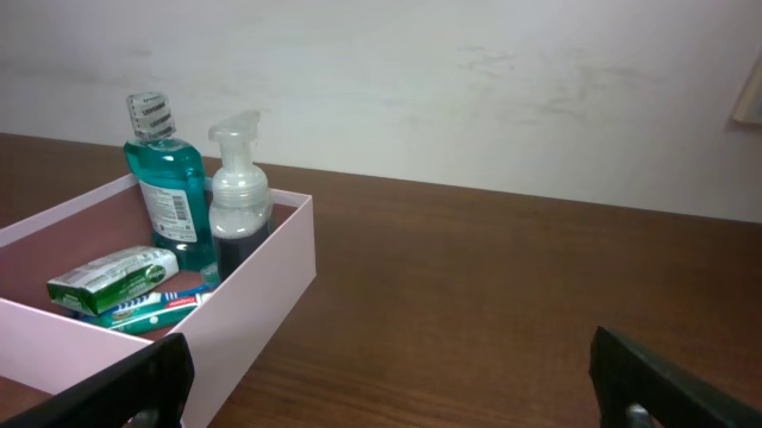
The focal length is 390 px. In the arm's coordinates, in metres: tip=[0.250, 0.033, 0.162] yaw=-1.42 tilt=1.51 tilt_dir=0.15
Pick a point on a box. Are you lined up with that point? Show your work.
Box: pixel (56, 350)
Spot straight below the gripper: below the picture
Offset right in the picture ≈ -0.189 m
Offset up in the picture ≈ 0.095 m
Picture right, in the arm's axes = (cos(yaw), sin(yaw)) = (cos(-1.42), sin(-1.42)) = (0.150, -0.989)
Picture up, in the arm's axes = (-sin(yaw), cos(yaw)) = (0.989, 0.150)
Move = offset right × picture right + offset up × picture up = -0.189 × (0.150, -0.989) + 0.095 × (0.989, 0.150) = (0.066, 0.201) m
Goal = tip + move = (0.250, 0.033) + (0.066, 0.201) = (0.316, 0.234) m
Distance to move = √(0.066² + 0.201²) = 0.212 m
Lined up (within 0.02 m)? 0.212 ≥ 0.02, so no
